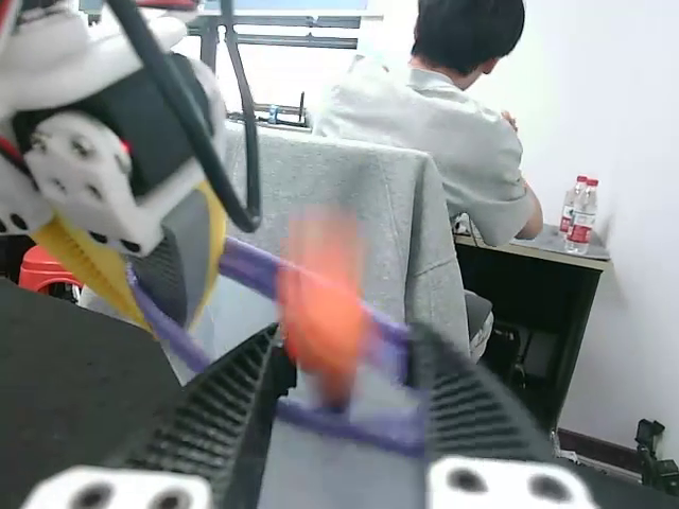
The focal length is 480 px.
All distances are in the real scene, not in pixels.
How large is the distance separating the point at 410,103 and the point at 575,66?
48.90 inches

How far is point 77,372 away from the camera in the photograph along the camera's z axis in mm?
393

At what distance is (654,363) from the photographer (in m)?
1.394

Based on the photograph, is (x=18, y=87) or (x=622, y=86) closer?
(x=18, y=87)

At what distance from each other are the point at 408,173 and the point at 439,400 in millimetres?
480

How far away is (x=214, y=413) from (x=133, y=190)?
0.183 ft

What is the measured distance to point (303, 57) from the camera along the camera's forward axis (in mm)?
2910

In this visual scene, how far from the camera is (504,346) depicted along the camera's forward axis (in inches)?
60.74

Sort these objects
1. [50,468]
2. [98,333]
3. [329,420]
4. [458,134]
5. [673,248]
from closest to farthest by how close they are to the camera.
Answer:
[329,420] < [50,468] < [98,333] < [458,134] < [673,248]

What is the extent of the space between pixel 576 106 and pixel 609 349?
0.835m

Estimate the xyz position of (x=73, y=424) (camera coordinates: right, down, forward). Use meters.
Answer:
(-0.181, 0.123, 0.337)

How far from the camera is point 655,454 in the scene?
1.375 m

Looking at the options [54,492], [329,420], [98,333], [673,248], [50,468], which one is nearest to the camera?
[54,492]

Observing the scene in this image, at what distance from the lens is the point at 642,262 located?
1.440 metres

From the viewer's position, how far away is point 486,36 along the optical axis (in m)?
0.821

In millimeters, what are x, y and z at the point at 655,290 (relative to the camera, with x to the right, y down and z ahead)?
(929, 119, 1395)

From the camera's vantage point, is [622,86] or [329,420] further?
[622,86]

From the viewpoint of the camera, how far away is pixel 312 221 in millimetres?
586

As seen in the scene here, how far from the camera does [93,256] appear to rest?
14.3 cm

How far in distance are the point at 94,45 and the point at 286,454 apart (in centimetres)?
30.0

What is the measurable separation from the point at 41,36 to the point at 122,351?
379mm

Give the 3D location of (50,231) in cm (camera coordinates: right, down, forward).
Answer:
(-8.3, -0.5, 14.2)

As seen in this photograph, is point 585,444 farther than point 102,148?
Yes
